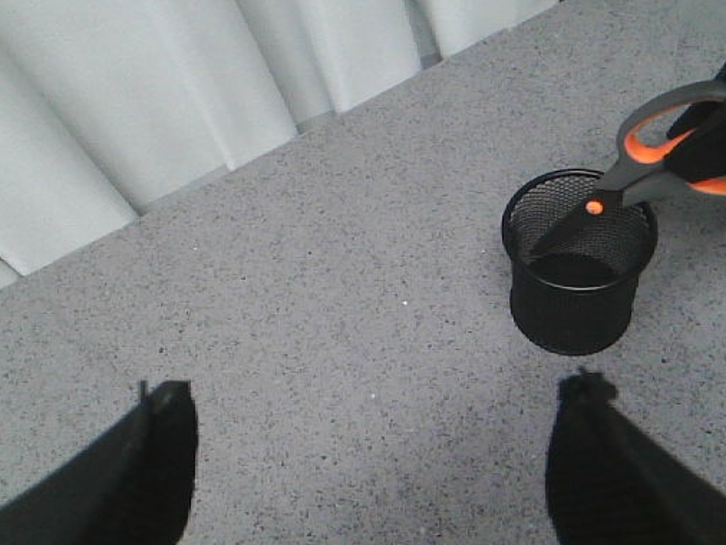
If I'm looking through this camera, how far away is point (283, 15)? A rough figure will do.
56 centimetres from the camera.
the depth at point (357, 406)? A rough figure will do.
Roughly 49 centimetres.
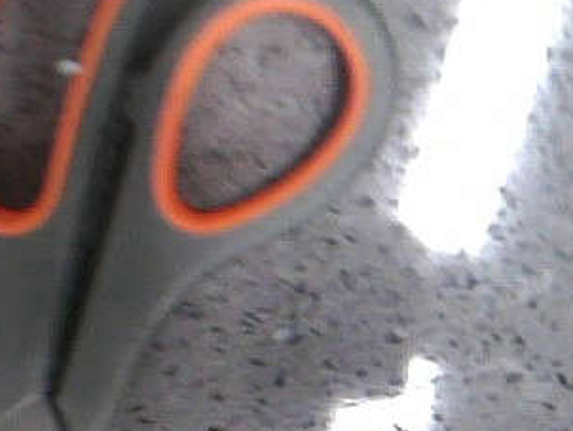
If I'm looking through this camera, how far away is point (465, 255)? A rough figure will do.
17 centimetres from the camera.
the depth at point (549, 27)? A rough figure will do.
Roughly 17 centimetres.
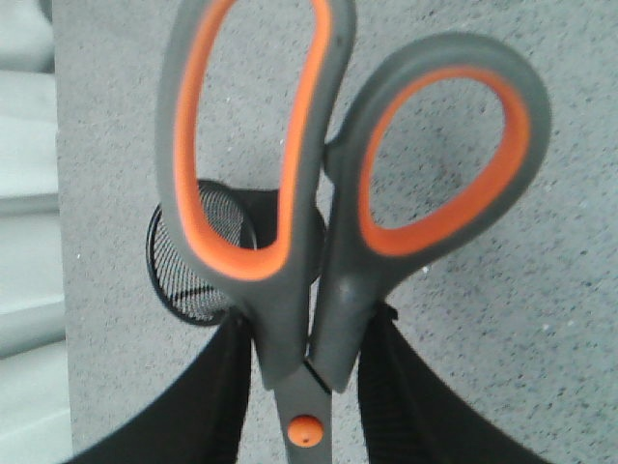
If I'm looking through this camera, how far away is point (36, 179)? A rough figure will do.
50 centimetres from the camera.
the depth at point (270, 15)? A rough figure will do.
Roughly 38 centimetres.
